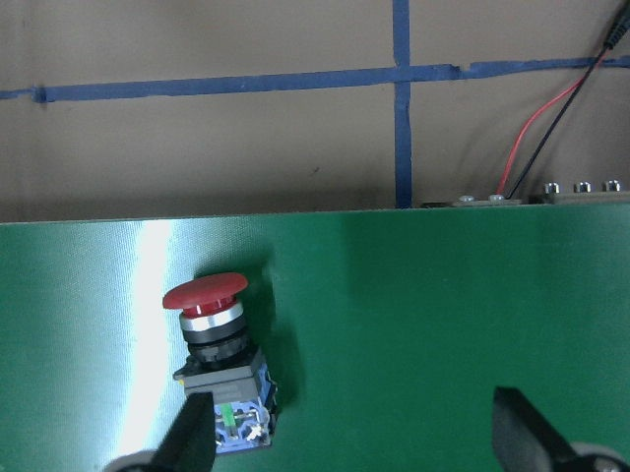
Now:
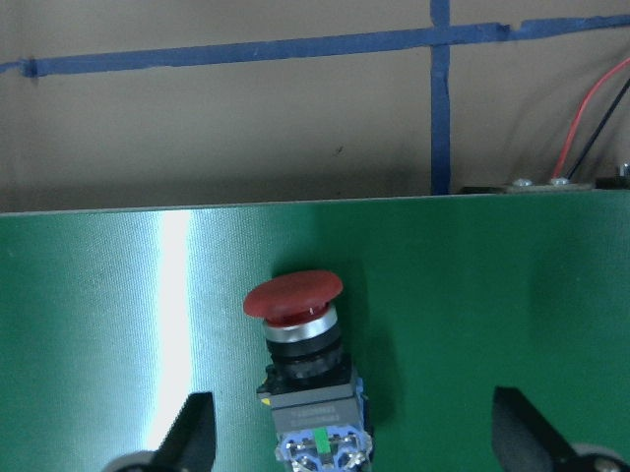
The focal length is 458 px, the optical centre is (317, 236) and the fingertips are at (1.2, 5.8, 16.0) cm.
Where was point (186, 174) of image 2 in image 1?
[178, 190]
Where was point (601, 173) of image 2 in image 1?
[537, 191]
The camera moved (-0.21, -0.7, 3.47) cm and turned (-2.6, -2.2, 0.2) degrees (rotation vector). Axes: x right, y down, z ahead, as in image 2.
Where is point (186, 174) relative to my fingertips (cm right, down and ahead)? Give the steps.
Same point in image 1: (178, 190)
Lens distortion: small, but the point shifts too little to triangulate reliably
Depth by eye ~ 26.7 cm
Right of the camera = (x - centre x) * depth / focal length = (186 - 317) * 26.7 / 458 = -7.6 cm
Down from the camera = (y - centre y) * depth / focal length = (174 - 236) * 26.7 / 458 = -3.6 cm
From the fingertips = (right, down, depth) - fingertips = (-7.6, -3.6, 26.7) - (1.2, 5.8, 16.0) = (-8.8, -9.4, 10.7) cm
If I closed now, would that point be between the fingertips? no
